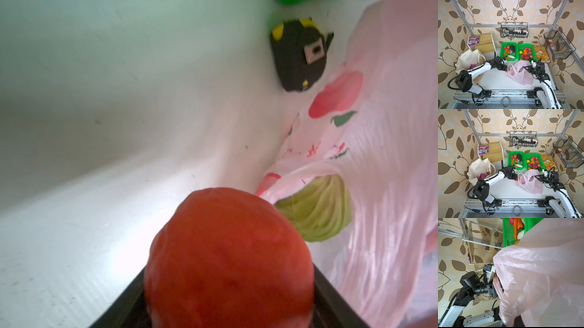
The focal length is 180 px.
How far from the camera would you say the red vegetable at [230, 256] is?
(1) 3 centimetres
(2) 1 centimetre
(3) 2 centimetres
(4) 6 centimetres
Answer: 4
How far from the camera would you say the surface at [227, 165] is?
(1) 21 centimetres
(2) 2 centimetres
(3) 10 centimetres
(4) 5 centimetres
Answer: 1
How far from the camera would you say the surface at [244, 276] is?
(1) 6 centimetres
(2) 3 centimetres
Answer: 1
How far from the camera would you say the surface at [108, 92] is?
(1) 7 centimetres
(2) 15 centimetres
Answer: 2
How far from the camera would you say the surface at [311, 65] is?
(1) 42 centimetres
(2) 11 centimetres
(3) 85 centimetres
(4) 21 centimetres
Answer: 4
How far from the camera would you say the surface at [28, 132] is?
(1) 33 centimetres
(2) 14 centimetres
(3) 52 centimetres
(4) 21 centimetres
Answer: 2
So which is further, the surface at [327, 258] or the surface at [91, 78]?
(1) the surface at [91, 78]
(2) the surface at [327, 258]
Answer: 2
